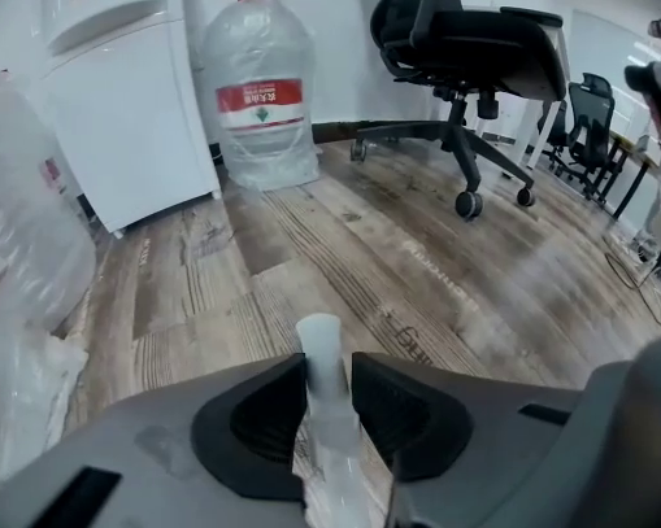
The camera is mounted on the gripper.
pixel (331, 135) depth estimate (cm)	73
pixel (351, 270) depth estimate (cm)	29
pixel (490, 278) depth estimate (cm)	29
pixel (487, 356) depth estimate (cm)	21
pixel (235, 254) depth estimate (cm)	30
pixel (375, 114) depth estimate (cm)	76
